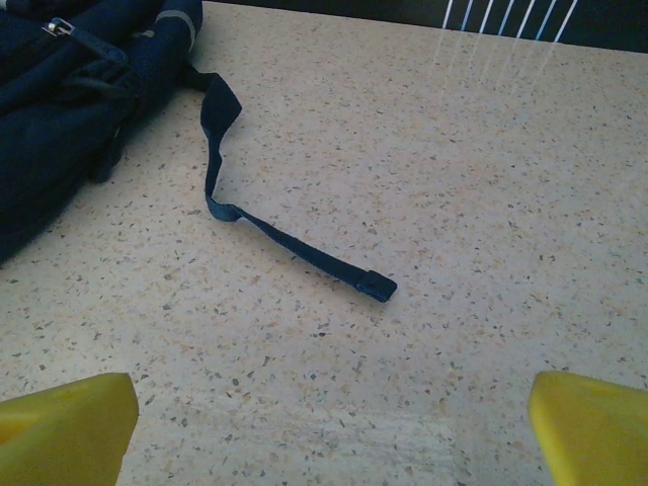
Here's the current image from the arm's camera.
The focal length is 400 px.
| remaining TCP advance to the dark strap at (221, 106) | 8 inches. |
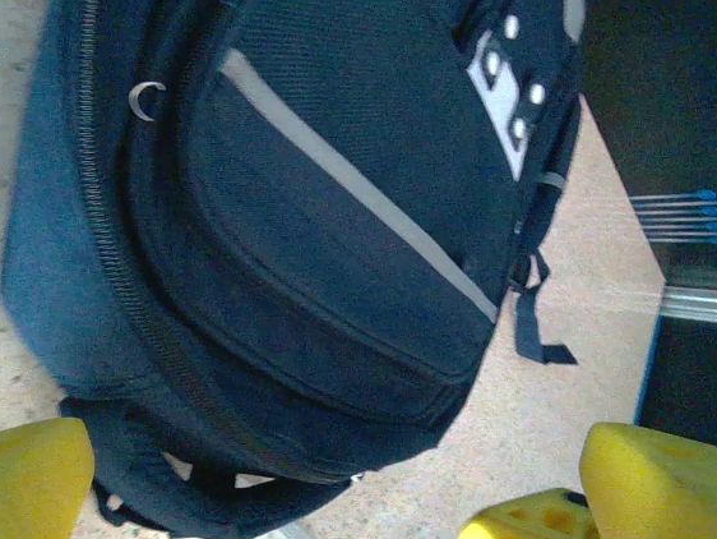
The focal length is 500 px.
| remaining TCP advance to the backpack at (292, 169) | 5 inches. |
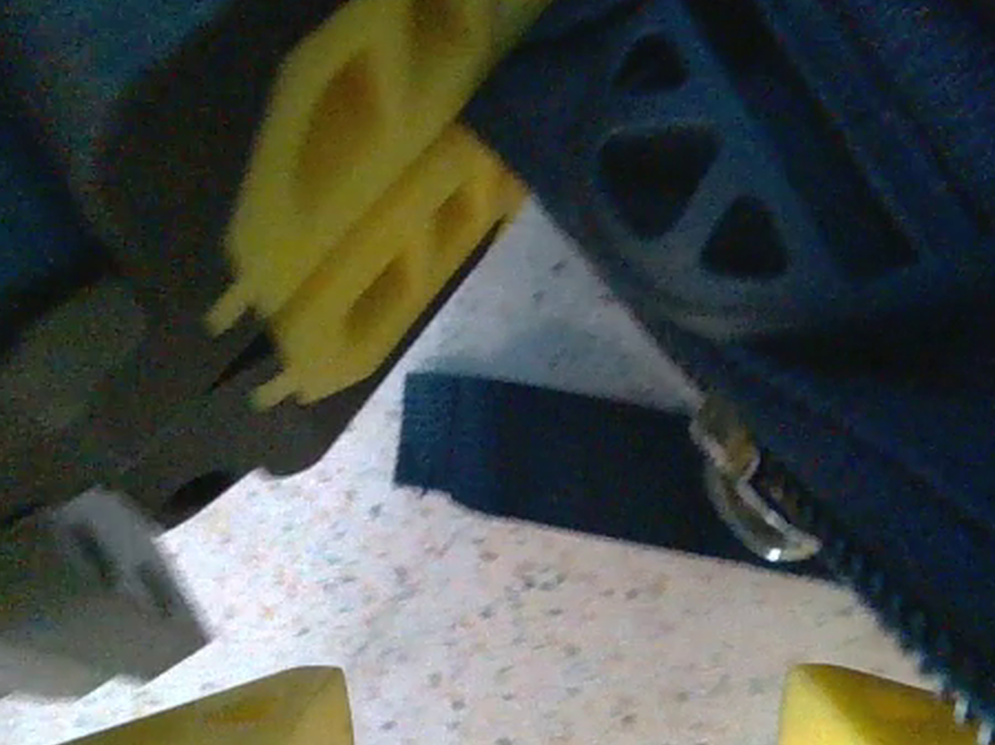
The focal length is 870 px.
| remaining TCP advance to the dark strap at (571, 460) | 3 inches. |
